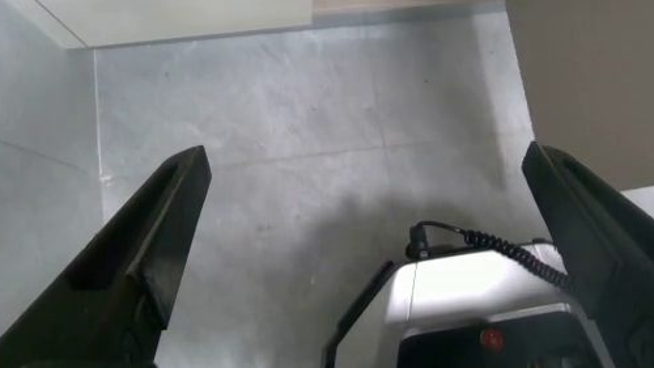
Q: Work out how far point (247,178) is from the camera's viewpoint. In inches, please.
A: ~34 in
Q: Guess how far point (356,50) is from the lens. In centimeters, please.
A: ~90 cm
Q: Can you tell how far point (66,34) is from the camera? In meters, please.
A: ~0.71 m
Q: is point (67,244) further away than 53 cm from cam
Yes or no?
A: Yes
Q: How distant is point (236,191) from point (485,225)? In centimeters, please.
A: ~52 cm
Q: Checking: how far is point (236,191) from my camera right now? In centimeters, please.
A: ~85 cm
